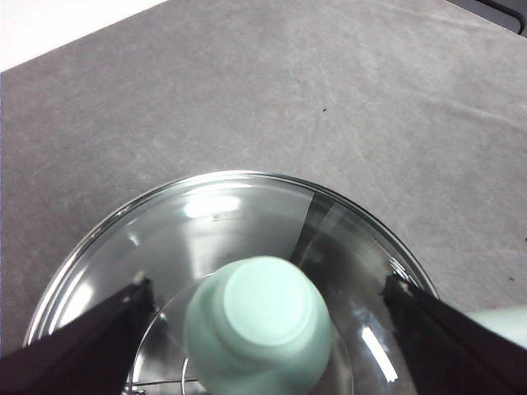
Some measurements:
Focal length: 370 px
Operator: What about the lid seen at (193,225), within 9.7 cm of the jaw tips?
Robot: yes
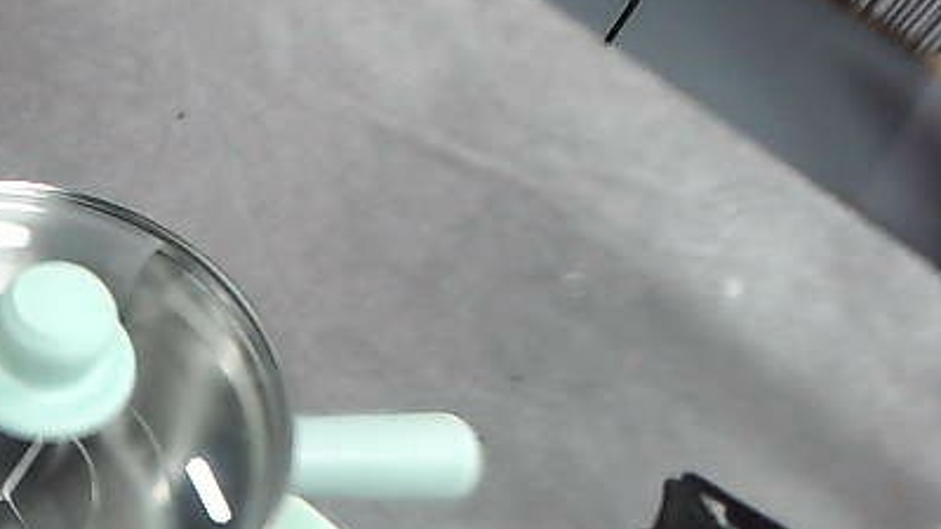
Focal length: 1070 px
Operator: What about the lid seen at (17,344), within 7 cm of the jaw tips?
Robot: no
